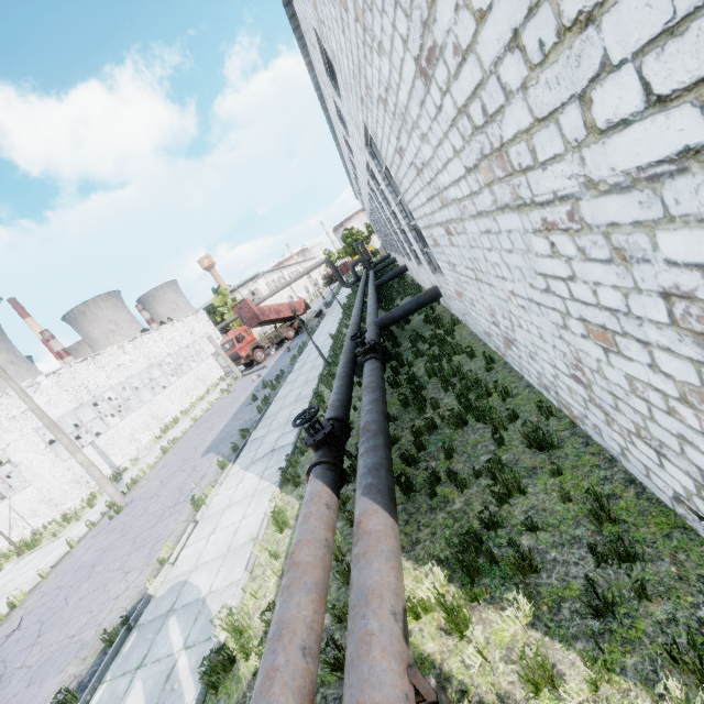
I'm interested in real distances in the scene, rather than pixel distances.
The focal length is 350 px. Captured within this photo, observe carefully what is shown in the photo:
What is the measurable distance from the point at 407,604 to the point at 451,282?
797 cm

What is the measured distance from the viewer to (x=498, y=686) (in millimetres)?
3352

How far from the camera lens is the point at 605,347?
329cm

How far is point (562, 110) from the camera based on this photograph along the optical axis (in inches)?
85.1

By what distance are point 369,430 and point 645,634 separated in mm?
4164

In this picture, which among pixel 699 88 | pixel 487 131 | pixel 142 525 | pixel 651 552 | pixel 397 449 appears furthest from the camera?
pixel 142 525

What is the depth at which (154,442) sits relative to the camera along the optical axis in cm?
2592

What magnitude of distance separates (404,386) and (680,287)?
28.5 ft

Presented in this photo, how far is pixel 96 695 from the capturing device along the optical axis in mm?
6270

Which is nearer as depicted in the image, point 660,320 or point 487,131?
point 660,320

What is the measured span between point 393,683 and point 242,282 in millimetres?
66749

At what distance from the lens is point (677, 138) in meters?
1.57

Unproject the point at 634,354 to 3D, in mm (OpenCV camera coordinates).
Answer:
(2315, 23, 2889)

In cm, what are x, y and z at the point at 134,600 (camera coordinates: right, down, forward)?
(-518, 592, 840)

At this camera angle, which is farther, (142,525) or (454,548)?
(142,525)

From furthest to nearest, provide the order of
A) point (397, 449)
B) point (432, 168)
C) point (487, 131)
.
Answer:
point (397, 449)
point (432, 168)
point (487, 131)

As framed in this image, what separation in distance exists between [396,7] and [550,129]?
8.50ft

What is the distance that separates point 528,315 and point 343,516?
454 centimetres

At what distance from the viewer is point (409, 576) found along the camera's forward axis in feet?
15.0

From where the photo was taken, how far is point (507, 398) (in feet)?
23.7

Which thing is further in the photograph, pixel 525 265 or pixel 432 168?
pixel 432 168

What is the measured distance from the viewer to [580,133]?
6.97 feet

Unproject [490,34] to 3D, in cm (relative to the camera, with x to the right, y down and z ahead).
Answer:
(96, -220, 244)
